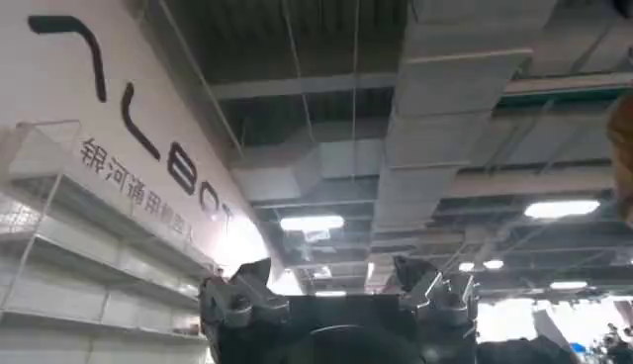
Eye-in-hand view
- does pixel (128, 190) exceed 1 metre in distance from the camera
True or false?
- true
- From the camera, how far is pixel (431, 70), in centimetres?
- 305.7 centimetres
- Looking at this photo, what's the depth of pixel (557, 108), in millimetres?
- 4328 millimetres
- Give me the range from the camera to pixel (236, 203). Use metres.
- 5.754 metres
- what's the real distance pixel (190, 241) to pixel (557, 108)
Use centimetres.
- 502.1 centimetres
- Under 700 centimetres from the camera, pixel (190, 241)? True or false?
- true
